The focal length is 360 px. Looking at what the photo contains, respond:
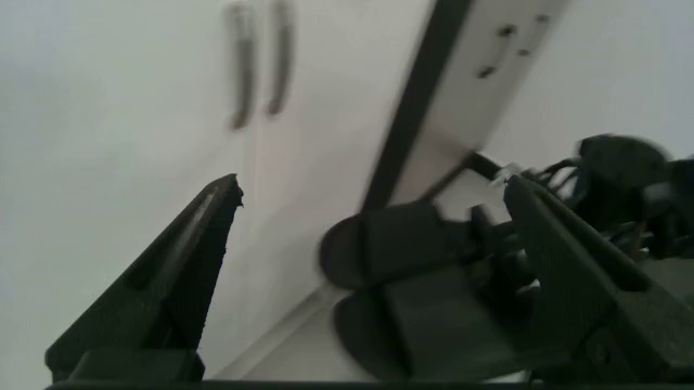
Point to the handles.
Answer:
(245, 70)

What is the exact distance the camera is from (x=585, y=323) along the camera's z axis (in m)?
0.084

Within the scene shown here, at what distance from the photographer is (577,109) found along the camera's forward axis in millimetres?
942

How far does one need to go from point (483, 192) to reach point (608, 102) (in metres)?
0.402

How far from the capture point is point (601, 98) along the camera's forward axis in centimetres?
89.6

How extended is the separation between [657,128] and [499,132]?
388 millimetres

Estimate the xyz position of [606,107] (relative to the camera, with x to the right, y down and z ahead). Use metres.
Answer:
(0.682, -0.240, 0.895)

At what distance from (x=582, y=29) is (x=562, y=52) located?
65mm

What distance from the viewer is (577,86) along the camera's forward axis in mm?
921

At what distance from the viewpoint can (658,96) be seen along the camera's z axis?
819mm

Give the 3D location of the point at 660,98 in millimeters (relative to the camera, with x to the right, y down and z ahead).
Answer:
(754, -243, 818)

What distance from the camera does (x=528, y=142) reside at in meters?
1.066

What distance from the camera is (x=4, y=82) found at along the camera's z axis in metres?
0.180

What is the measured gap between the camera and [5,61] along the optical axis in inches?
7.00
